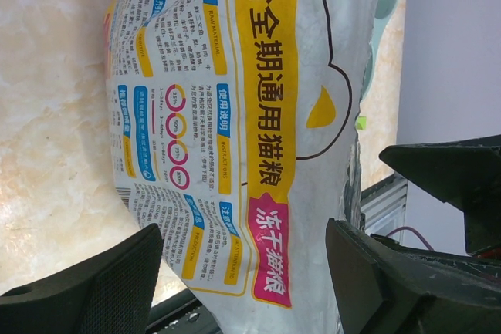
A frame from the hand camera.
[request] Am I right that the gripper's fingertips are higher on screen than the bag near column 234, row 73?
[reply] no
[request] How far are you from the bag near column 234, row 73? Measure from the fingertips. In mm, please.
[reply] 111
